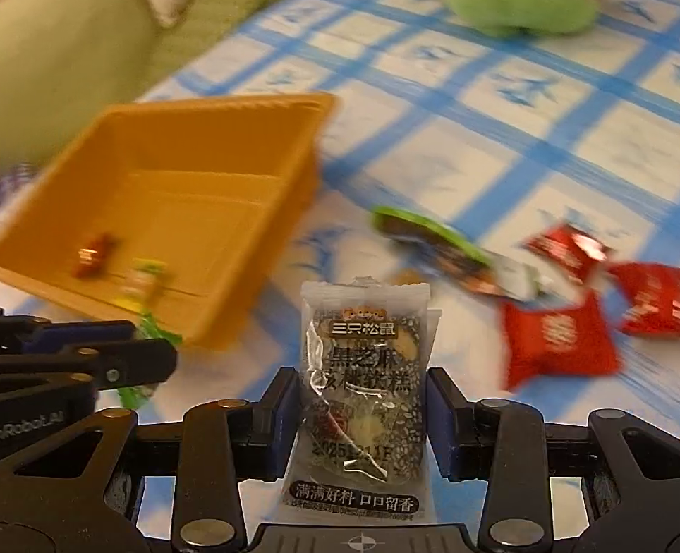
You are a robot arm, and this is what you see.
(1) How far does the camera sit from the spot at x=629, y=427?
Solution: 8.1 cm
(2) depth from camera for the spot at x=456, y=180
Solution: 37.6 cm
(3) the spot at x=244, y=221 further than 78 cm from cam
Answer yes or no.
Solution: no
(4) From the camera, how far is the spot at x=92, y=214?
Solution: 47.0 cm
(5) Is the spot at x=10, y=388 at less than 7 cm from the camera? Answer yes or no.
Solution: no
